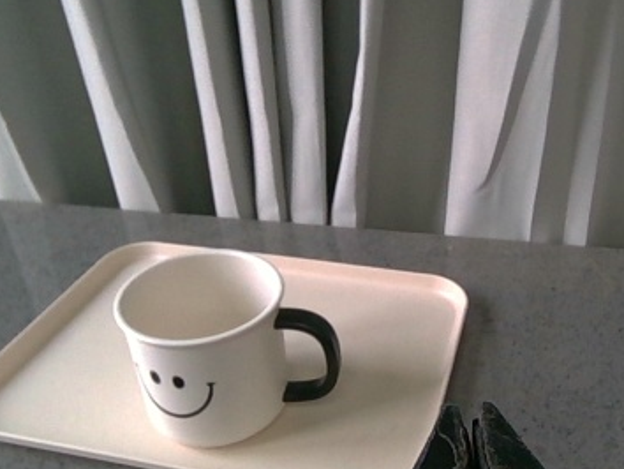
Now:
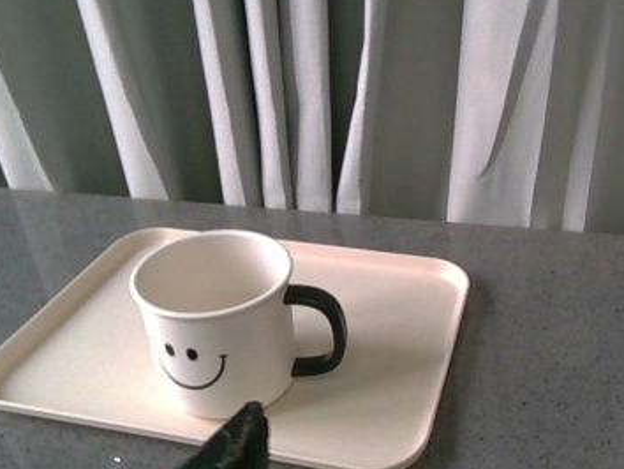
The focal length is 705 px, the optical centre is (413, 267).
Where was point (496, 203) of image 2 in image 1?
[495, 216]
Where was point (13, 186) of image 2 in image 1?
[0, 196]
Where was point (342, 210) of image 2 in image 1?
[338, 223]
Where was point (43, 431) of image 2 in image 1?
[24, 459]
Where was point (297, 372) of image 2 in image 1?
[288, 398]
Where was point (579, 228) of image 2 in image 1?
[580, 242]
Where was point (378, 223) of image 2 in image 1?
[374, 236]
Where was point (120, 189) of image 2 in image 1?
[110, 200]
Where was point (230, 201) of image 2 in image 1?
[222, 213]
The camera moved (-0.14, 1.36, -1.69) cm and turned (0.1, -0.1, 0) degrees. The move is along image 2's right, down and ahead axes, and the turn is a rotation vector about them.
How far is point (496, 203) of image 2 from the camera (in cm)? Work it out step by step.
Same point in image 1: (495, 216)
Lens distortion: small
With the camera's turn undone = (495, 216) rotated by (-0.1, 0.1, 0) degrees = (496, 217)
Shift in y = 217 - 203 = 14 px
Pixels from centre = 217 - 267 = -50 px
Depth = (focal length * move down - pixels from centre * move ahead) / shift = (705 * 1.36 - (-50) * (-1.69)) / 14 = (958.8 - 84.5) / 14 = 874.3 / 14 = 62.4 cm
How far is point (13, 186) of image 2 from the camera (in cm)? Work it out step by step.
Same point in image 1: (0, 196)
Lens distortion: small
With the camera's turn undone = (0, 196) rotated by (-0.1, 0.1, 0) degrees = (2, 197)
Shift in x = 2 - 13 = -11 px
Pixels from centre = 2 - 413 = -411 px
Depth = (focal length * move right - pixels from centre * move ahead) / shift = (705 * (-0.14) - (-411) * (-1.69)) / (-11) = (-98.7 - 694.59) / (-11) = -793.29 / (-11) = 72.1 cm
